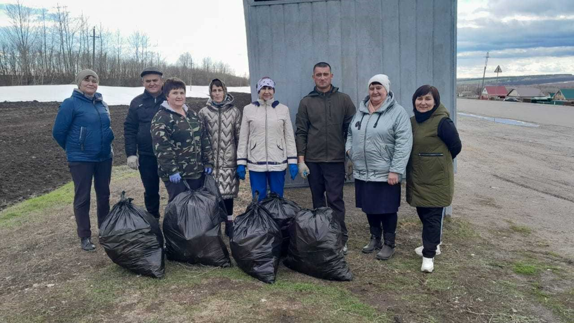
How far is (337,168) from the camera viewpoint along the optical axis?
3.81m

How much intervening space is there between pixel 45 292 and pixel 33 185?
519 centimetres

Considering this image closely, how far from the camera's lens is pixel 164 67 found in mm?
48594

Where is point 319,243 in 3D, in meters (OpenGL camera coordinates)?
(0.25, -0.63, -3.09)

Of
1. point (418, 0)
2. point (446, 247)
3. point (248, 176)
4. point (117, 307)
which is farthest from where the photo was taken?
point (248, 176)

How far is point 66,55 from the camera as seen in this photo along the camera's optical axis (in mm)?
38688

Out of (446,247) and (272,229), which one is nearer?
(272,229)

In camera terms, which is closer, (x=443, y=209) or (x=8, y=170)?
(x=443, y=209)

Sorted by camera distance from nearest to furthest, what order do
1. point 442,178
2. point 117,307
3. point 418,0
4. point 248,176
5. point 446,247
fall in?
1. point 117,307
2. point 442,178
3. point 446,247
4. point 418,0
5. point 248,176

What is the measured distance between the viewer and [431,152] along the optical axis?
3.31 meters

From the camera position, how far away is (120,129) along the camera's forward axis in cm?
1398

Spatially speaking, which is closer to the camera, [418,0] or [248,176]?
[418,0]

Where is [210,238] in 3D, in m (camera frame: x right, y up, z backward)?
(-0.62, -0.62, -3.27)

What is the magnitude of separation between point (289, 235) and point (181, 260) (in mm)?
940

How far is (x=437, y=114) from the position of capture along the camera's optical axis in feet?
10.9

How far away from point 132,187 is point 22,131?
8149mm

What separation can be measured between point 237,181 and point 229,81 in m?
54.5

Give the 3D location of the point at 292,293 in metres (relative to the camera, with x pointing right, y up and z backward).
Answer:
(0.04, -0.96, -2.93)

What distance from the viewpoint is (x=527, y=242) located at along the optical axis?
4.07m

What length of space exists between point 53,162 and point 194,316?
7.99 m

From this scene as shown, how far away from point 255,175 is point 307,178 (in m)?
0.54

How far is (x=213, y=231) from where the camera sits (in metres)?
3.29

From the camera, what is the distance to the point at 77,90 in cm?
378
